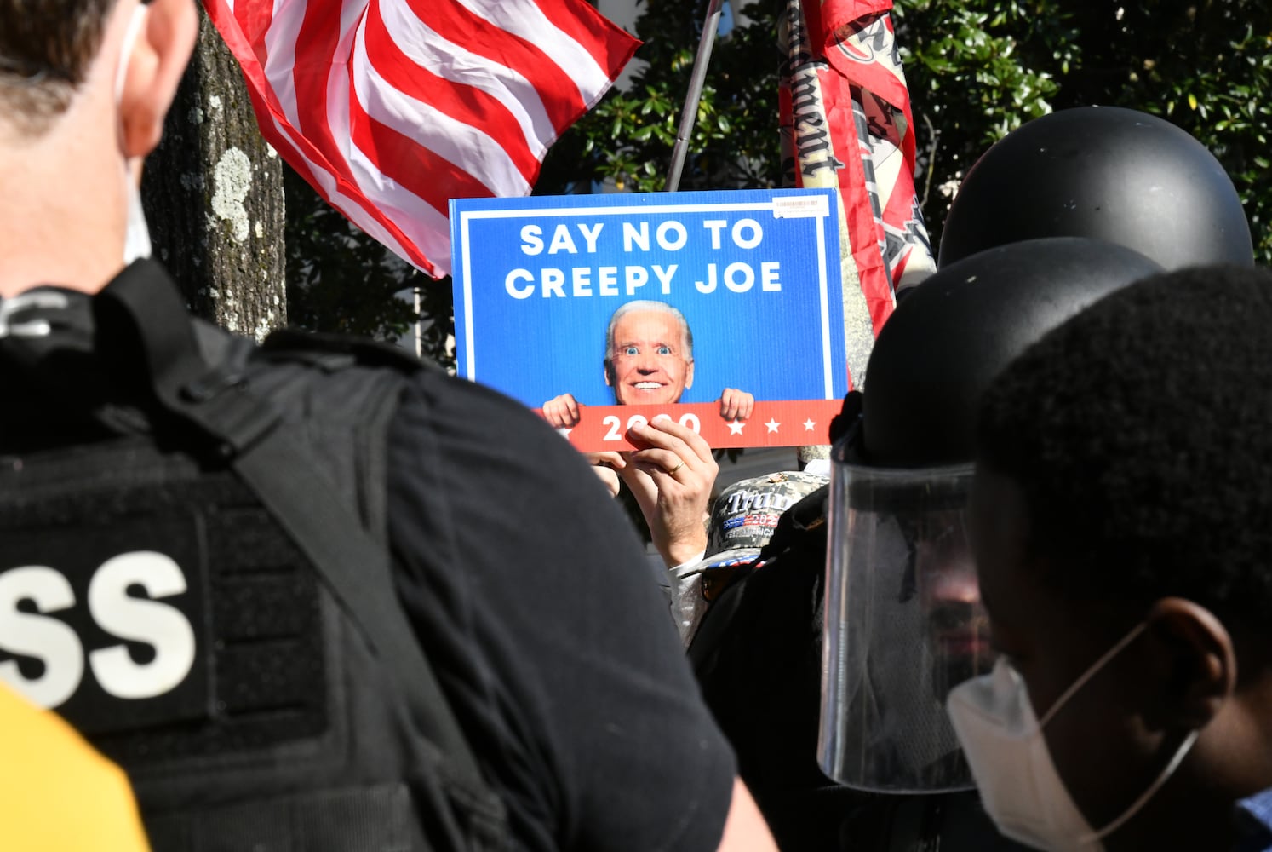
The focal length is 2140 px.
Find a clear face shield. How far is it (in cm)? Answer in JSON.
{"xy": [898, 627], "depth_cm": 169.4}
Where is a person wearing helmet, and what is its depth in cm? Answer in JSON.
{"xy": [890, 573], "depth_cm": 169.2}
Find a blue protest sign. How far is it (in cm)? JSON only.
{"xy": [676, 278], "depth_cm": 247.5}
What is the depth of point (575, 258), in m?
2.47
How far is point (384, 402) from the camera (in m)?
1.24
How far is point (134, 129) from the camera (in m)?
1.27
